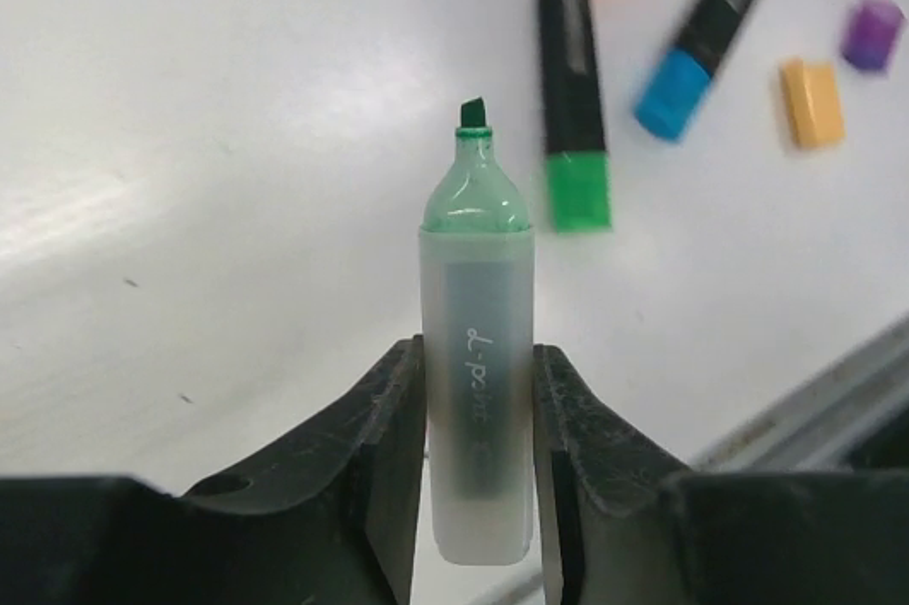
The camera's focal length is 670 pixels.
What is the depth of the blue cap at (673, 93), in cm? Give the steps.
Physical size ≈ 3.6 cm
Edge pixels: (652, 132), (693, 59)
Size in the image = sqrt((693 - 652)^2 + (132 - 59)^2) = 84 px
Depth = focal length * physical size / size in the image = 670 * 3.6 / 84 = 28.7 cm
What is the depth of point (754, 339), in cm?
33.4
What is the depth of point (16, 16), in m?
0.211
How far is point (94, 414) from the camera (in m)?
0.226
